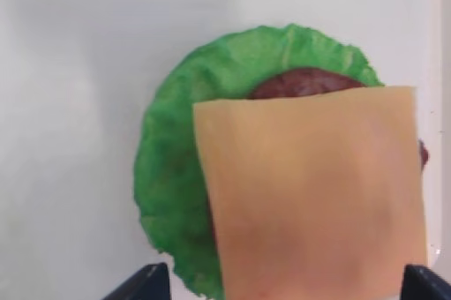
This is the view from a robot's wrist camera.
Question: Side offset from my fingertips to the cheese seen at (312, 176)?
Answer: Right: 0.4 inches.

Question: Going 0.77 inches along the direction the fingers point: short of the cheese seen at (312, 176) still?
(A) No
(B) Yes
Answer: (B) Yes

